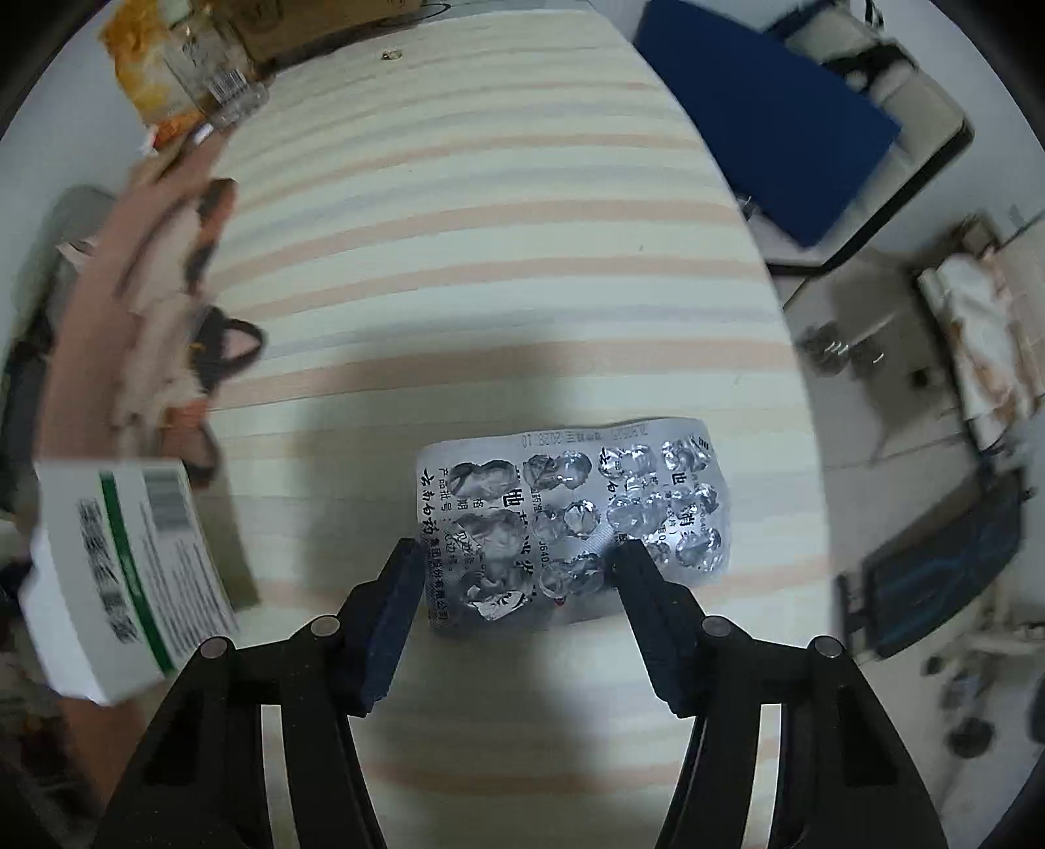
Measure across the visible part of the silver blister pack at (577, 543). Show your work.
Physical size ≈ 6.1 cm
Endpoints: (565, 429), (585, 619)
Size in the image = √((585 - 565)² + (619 - 429)²) = 191 px
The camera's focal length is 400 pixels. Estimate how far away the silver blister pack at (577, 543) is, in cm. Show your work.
Distance from the camera = focal length · physical size / size in the image = 400 · 6.1 / 191 = 12.8 cm
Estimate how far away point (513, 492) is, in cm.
12.3
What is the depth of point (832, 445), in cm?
87.3
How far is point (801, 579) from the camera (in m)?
0.123
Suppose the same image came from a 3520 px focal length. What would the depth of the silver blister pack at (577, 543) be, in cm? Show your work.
Distance from the camera = focal length · physical size / size in the image = 3520 · 6.1 / 191 = 112.4 cm
